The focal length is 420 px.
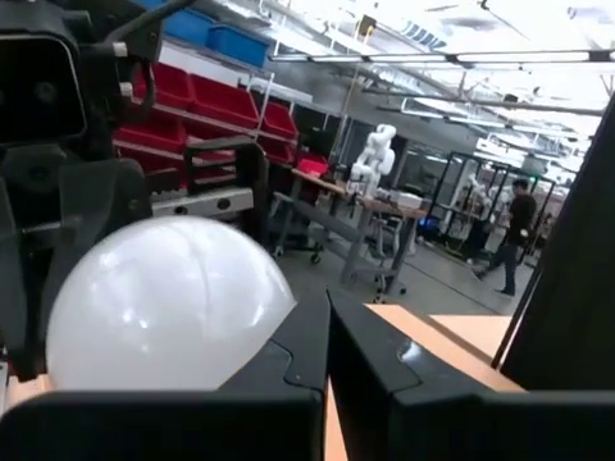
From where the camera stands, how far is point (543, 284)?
3.678 ft

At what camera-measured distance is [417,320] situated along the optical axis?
1.301 m

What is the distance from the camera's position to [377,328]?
8.1 centimetres

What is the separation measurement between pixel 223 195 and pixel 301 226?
4008 mm

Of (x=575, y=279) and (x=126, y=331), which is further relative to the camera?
(x=575, y=279)

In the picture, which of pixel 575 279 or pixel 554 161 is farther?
pixel 554 161

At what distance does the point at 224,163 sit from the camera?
0.679 ft

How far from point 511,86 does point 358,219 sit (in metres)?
3.308

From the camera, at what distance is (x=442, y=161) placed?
19.011ft

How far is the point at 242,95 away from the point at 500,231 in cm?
416.8

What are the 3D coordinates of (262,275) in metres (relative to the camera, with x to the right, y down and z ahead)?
(-0.011, 0.011, 0.096)

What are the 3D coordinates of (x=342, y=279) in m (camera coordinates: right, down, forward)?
(0.298, 0.424, 3.574)

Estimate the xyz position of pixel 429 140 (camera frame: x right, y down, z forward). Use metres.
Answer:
(1.679, -1.246, 5.782)

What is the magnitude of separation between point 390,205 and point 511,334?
2283 mm

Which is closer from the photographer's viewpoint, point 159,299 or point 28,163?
point 159,299

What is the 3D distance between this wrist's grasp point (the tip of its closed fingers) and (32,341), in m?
0.084

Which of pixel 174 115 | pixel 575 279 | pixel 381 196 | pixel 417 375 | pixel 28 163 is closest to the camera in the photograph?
pixel 417 375

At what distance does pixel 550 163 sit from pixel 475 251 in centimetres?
147.3

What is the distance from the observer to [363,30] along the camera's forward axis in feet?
15.115

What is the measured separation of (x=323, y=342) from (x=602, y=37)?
453.6cm

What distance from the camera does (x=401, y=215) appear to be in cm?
351.4

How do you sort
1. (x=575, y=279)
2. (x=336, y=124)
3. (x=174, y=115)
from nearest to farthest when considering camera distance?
(x=575, y=279) < (x=174, y=115) < (x=336, y=124)

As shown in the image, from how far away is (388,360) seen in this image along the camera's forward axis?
67 mm

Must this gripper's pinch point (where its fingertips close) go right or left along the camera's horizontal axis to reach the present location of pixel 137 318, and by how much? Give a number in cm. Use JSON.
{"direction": "left", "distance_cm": 3.9}

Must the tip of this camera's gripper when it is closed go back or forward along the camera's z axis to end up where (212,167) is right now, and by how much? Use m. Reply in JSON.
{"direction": "forward", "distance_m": 0.095}

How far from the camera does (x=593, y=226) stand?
105.5cm

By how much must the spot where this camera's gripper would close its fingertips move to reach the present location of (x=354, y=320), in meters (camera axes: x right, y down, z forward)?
(0.004, -0.001, -0.025)
